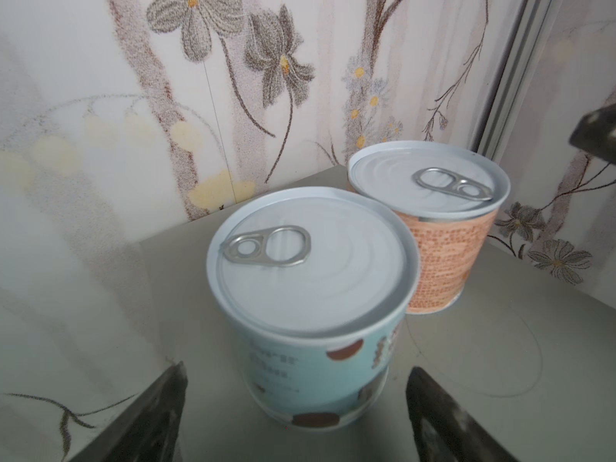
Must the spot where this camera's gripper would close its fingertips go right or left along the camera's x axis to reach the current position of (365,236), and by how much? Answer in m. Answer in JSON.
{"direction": "right", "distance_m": 0.027}

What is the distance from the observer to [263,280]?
84 mm

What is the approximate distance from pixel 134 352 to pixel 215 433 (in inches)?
14.17

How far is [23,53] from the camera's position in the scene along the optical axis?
0.191 metres

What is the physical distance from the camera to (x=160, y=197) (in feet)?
0.983

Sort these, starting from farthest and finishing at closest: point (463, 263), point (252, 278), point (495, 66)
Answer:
point (495, 66)
point (463, 263)
point (252, 278)

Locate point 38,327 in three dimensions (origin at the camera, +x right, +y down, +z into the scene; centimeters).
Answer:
(-31.4, 10.5, 28.4)

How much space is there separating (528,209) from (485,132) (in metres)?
0.193

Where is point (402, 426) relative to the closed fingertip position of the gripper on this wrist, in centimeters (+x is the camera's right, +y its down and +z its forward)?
(4.3, 2.3, 1.1)

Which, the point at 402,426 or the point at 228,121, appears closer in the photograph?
the point at 402,426

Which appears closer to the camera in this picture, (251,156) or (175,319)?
(175,319)

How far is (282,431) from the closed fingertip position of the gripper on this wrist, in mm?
28

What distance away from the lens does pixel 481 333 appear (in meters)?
0.135

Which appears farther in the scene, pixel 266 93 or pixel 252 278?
pixel 266 93

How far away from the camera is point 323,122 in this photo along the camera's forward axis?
385mm

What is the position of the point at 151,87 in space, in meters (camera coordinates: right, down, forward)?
(-0.157, -0.135, 0.248)

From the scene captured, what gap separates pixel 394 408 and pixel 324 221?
0.079 metres

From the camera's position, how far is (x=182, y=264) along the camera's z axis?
0.179m

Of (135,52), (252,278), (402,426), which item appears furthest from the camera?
(135,52)

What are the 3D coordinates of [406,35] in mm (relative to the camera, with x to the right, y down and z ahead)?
(147, -276, 393)

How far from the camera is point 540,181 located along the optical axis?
585mm

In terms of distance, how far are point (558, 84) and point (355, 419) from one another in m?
0.690

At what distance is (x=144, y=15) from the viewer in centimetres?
22.2

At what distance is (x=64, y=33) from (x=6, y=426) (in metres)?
0.441

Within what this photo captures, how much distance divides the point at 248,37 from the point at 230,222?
0.262 metres

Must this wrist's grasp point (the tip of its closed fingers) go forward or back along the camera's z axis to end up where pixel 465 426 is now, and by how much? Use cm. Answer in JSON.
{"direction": "back", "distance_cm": 2.6}

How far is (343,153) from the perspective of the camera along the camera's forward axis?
1.424 ft
